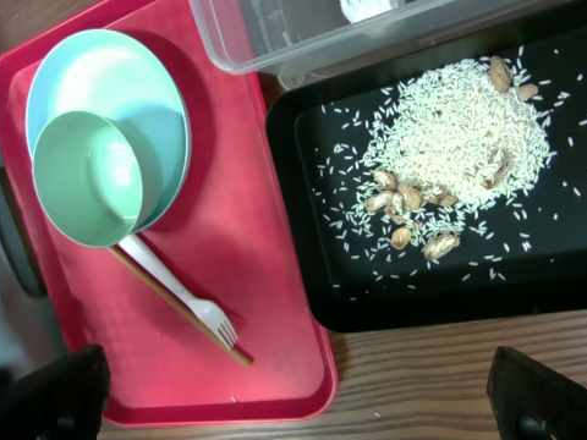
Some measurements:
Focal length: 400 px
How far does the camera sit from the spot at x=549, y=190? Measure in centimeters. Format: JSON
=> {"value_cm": 27.6}
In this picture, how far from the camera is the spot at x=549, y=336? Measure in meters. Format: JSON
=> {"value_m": 0.295}
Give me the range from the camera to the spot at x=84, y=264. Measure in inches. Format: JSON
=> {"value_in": 16.8}
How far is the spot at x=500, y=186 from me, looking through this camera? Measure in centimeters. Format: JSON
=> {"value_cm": 28.3}
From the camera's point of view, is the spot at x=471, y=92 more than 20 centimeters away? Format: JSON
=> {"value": true}
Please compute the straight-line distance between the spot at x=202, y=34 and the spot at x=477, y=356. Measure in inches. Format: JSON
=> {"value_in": 12.1}
